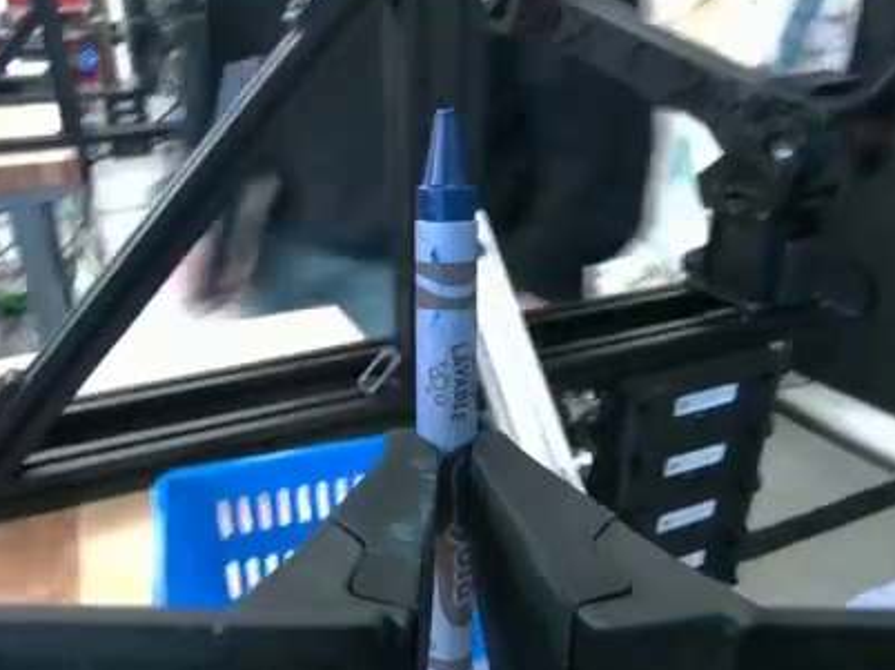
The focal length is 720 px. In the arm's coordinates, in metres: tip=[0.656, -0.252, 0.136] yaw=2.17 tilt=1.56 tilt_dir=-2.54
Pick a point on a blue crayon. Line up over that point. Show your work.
Blue crayon: at (441, 292)
Where the gripper would land: (454, 467)
Offset right in the picture ≈ -0.002 m
Offset up in the picture ≈ -0.002 m
Picture right, in the arm's axes = (cos(yaw), sin(yaw)) = (cos(2.17), sin(2.17)) = (-0.564, 0.826)
Picture up, in the arm's axes = (-sin(yaw), cos(yaw)) = (-0.826, -0.564)
Move = offset right × picture right + offset up × picture up = -0.002 × (-0.564, 0.826) + (-0.002) × (-0.826, -0.564) = (0.003, -0.001) m
New position = tip + move = (0.656, -0.252) + (0.003, -0.001) = (0.659, -0.253) m
Length of the move = √(0.003² + (-0.001)²) = 0.003 m
Already lined up (within 0.02 m)? 0.003 < 0.02, so yes
